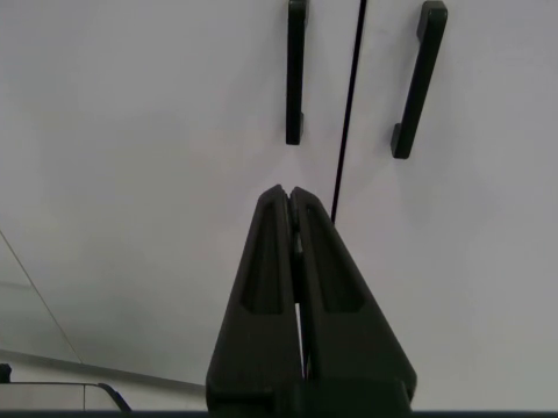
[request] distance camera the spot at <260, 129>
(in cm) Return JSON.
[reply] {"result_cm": 29.3}
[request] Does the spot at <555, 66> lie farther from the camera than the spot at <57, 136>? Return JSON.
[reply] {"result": false}
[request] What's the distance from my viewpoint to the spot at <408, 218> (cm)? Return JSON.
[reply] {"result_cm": 31.2}
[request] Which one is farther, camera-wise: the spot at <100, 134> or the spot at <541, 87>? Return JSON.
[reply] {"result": "spot at <100, 134>"}
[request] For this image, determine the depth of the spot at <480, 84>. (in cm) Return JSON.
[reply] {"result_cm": 23.5}
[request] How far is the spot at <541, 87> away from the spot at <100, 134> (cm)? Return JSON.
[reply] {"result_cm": 31.8}
